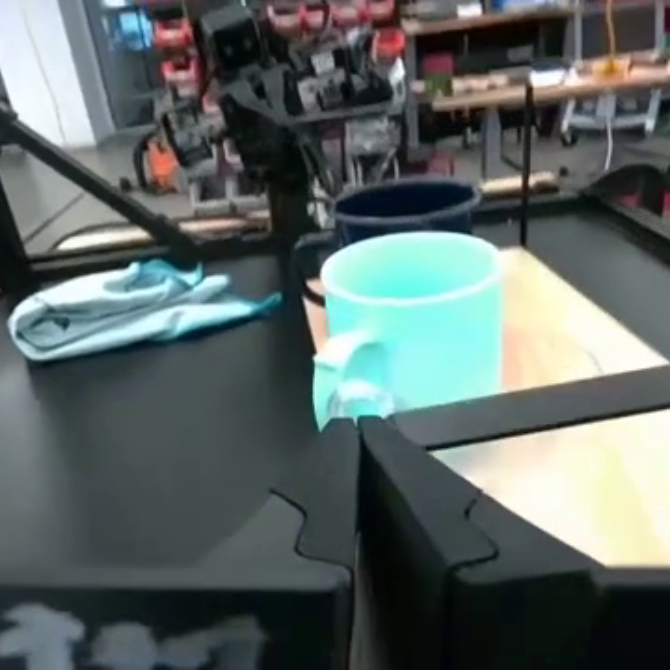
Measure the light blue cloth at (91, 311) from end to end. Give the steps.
Real size ≈ 21.0 cm
Opposite edges: (8, 326), (228, 288)
Apparent size = √((228 - 8)² + (326 - 288)²) = 223 px
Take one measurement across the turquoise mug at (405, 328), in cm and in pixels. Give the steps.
Real size ≈ 8.1 cm
Opposite edges: (328, 328), (501, 328)
Apparent size = 501 - 328 = 173 px
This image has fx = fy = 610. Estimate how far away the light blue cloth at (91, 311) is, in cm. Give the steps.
Distance from the camera = focal length × real size / apparent size = 610 × 21.0 / 223 = 57.4 cm
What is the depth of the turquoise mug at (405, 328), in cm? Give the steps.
Distance from the camera = focal length × real size / apparent size = 610 × 8.1 / 173 = 28.6 cm
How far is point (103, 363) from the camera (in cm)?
53.7
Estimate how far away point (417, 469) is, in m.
0.08
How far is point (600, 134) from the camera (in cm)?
351.3
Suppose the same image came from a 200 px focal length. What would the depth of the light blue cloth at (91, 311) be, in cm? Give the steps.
Distance from the camera = focal length × real size / apparent size = 200 × 21.0 / 223 = 18.8 cm
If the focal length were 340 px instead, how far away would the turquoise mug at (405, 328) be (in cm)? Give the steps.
Distance from the camera = focal length × real size / apparent size = 340 × 8.1 / 173 = 15.9 cm
